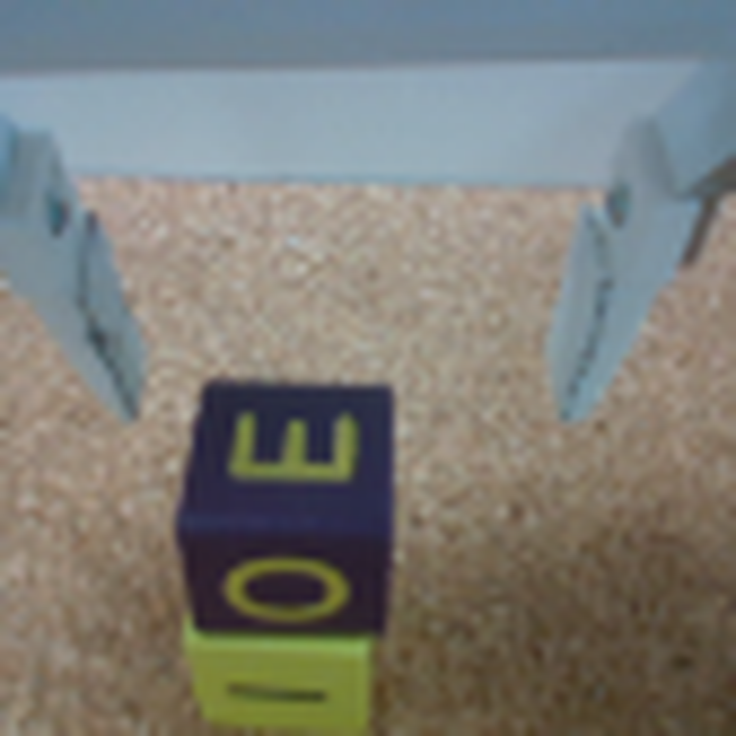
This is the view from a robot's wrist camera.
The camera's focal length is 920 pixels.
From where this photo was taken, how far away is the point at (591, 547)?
22.8 centimetres.

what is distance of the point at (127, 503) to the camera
23.4 centimetres.

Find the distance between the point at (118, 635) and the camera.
20.8 centimetres.

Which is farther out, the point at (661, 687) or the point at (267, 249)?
The point at (267, 249).

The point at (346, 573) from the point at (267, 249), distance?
17.5 centimetres.

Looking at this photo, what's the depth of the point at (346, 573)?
15.6 centimetres.

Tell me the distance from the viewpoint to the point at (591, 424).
25.7 centimetres.

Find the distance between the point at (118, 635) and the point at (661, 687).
12.0 centimetres.

